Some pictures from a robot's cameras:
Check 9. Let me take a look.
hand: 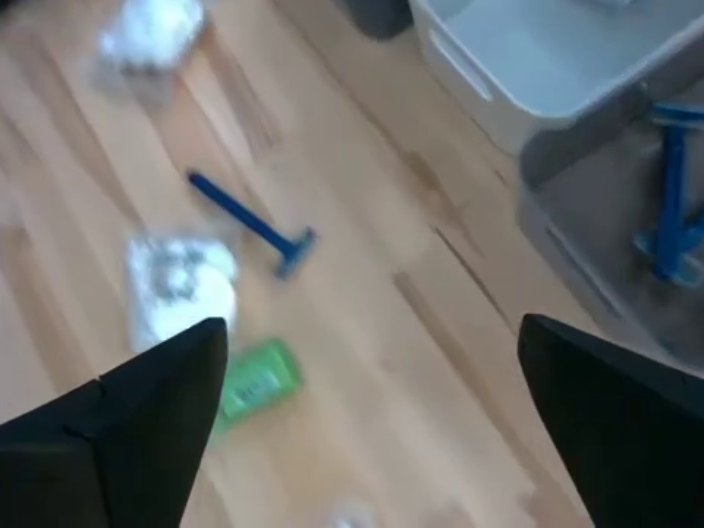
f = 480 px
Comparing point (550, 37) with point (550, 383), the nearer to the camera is point (550, 383).
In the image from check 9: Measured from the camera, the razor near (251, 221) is 336 mm away.
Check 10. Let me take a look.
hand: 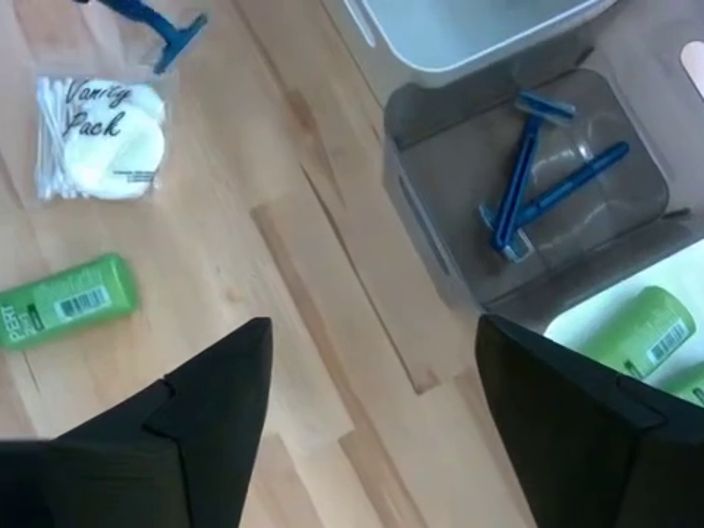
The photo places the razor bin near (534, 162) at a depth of 325 mm.
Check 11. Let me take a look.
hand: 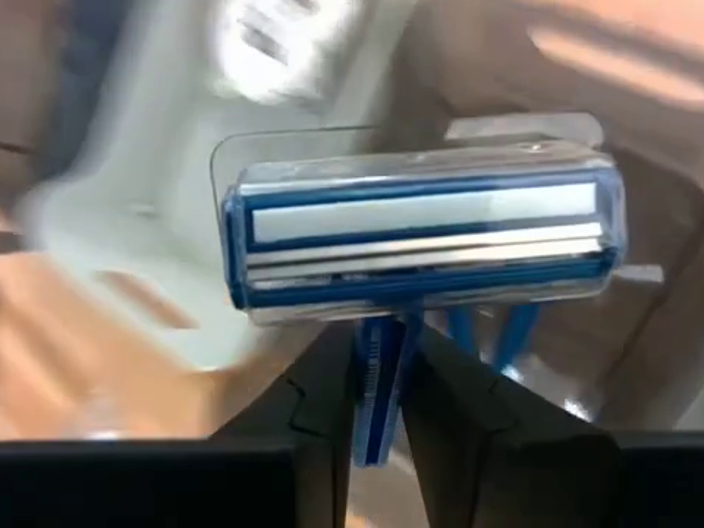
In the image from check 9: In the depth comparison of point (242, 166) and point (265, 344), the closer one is point (265, 344).
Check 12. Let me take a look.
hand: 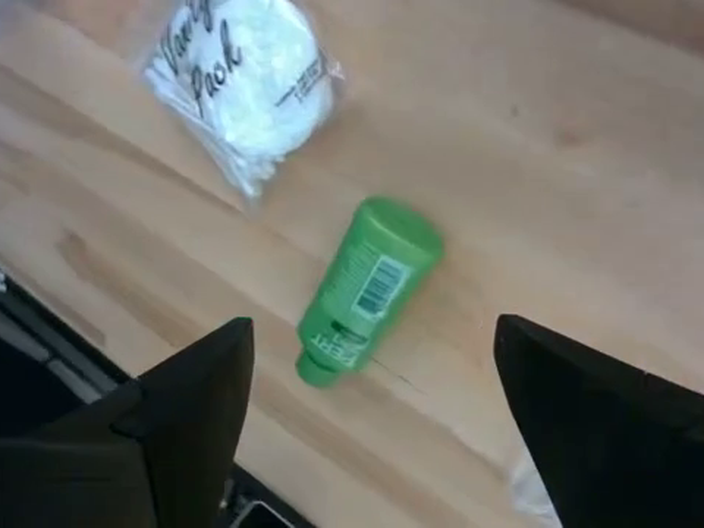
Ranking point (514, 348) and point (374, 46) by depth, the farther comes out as point (374, 46).
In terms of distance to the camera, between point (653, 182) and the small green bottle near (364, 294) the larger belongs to the small green bottle near (364, 294).
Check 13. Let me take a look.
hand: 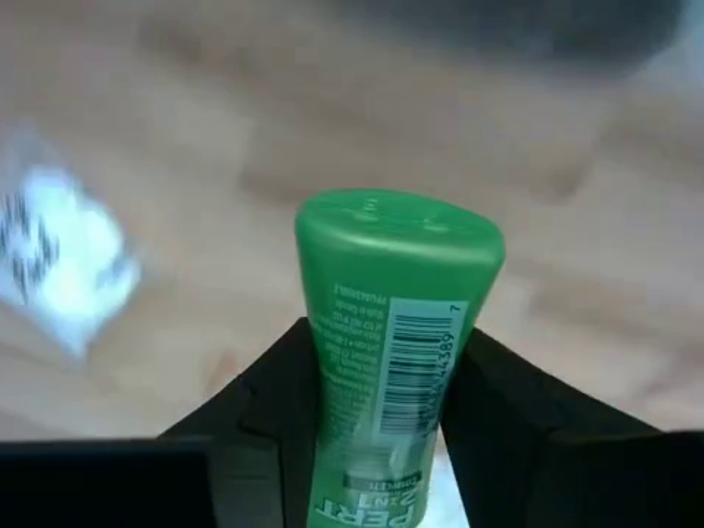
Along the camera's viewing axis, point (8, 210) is 229 mm out.
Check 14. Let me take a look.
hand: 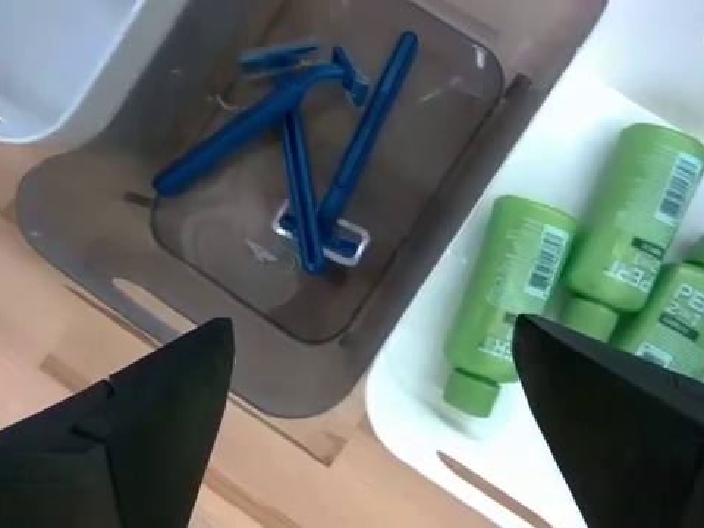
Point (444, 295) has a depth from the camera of 235 mm.
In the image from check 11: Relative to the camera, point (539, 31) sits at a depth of 214 mm.
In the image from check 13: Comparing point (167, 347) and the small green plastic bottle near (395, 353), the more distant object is point (167, 347).
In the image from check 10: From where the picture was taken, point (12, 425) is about 285 mm away.
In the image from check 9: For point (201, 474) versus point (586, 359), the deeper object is point (201, 474).
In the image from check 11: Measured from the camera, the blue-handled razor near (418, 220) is 75 mm away.
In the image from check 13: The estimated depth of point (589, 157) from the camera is 213 mm.
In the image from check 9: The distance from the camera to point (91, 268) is 366 mm.
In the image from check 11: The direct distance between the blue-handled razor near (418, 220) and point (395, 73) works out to 186 mm.
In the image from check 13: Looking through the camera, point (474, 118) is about 213 mm away.
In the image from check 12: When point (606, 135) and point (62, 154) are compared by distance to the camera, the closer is point (606, 135).
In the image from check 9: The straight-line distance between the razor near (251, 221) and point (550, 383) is 264 mm.
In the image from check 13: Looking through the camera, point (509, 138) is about 214 mm away.
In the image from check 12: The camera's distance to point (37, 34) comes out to 269 mm.
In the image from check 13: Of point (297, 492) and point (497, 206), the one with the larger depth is point (497, 206).
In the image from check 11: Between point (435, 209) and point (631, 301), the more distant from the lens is point (631, 301).
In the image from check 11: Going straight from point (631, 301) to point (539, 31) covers 125 mm.
